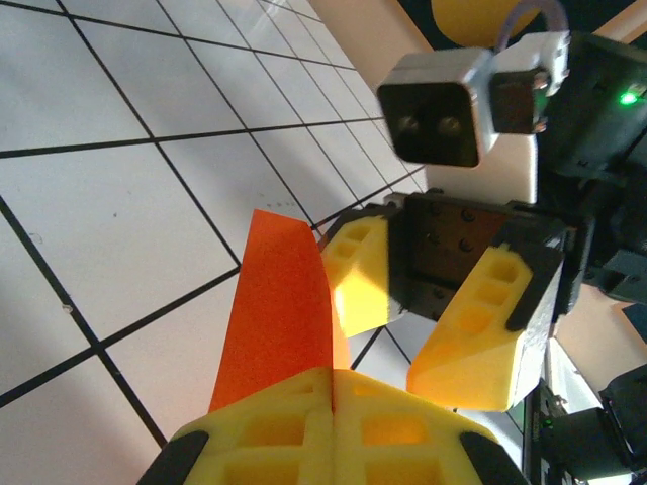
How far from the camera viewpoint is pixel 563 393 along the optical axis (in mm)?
576

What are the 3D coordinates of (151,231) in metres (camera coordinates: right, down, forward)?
(-0.094, -0.007, 0.220)

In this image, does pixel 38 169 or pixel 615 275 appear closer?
pixel 38 169

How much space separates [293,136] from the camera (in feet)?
1.293

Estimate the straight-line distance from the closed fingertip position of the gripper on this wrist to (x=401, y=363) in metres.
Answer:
0.249

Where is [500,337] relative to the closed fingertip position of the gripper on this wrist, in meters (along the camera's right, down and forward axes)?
(0.055, -0.005, 0.032)

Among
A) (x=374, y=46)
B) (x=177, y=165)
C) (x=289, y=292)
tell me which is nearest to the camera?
(x=289, y=292)

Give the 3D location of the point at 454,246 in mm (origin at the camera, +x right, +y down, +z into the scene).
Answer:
(63, 1, 189)

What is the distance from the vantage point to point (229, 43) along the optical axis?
1.305ft

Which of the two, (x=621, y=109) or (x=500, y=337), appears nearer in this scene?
(x=500, y=337)

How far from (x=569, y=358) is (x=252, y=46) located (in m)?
0.713

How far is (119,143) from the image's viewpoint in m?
0.235

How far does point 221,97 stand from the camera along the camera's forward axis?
1.109 feet

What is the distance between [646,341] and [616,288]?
57.0 cm

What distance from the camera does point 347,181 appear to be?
428mm

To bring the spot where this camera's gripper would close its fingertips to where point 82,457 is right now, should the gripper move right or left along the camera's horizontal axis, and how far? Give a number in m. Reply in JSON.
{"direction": "left", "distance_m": 0.091}

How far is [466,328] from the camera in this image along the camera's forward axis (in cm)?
13.3

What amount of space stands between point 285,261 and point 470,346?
0.065m

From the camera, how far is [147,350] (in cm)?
18.5

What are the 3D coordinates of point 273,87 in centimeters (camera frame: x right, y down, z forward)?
(-5.0, -16.4, 41.6)

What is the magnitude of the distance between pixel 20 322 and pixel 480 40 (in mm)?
703

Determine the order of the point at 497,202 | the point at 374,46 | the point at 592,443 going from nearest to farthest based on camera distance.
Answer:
the point at 497,202 < the point at 592,443 < the point at 374,46

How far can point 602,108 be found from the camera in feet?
0.630

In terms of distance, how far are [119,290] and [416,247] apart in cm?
14.6

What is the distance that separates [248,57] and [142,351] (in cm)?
33.3

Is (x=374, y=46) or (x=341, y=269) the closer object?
(x=341, y=269)

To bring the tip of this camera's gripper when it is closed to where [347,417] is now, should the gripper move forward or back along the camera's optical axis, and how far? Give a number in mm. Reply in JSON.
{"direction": "back", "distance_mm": 25}
